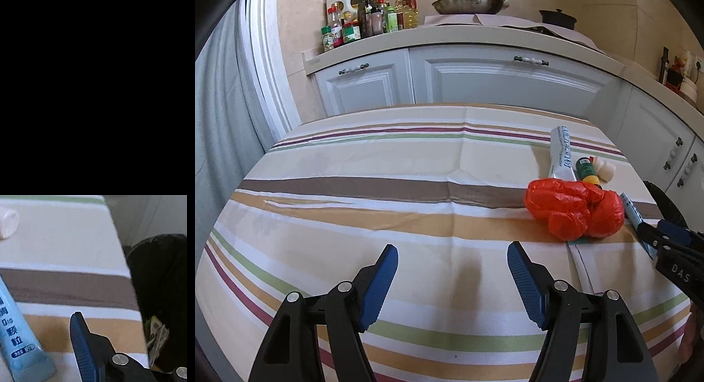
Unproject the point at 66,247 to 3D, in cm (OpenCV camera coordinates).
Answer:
(-2.1, -3.4, 17.6)

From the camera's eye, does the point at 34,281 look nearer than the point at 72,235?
Yes

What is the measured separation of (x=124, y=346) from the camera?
0.137 metres

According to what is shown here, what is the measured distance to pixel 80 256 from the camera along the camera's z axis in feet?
0.567

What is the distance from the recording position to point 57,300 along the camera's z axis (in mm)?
146

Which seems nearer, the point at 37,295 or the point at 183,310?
the point at 37,295

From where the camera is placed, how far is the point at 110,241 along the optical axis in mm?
191

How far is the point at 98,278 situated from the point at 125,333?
4.6 centimetres

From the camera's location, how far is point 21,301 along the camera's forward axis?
5.48 inches

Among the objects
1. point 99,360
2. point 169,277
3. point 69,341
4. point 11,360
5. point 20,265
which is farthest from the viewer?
point 169,277

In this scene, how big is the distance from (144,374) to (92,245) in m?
0.126

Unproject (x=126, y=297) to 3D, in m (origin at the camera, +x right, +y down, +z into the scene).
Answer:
(0.025, 0.006, 0.160)

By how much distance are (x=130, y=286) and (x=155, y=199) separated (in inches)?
25.80

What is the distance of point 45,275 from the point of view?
0.510 ft

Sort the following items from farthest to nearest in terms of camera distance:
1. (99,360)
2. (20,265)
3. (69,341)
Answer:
(20,265) > (69,341) > (99,360)

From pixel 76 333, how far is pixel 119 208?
2.450 ft

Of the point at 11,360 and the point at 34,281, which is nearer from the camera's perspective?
the point at 11,360

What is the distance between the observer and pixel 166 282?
39.0 cm

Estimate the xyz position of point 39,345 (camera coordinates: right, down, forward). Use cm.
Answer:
(-2.9, 3.3, 12.0)

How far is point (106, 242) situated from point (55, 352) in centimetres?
10.5

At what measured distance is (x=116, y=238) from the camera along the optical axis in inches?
7.68

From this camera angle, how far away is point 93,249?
7.10 inches

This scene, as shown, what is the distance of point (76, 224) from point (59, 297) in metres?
0.081
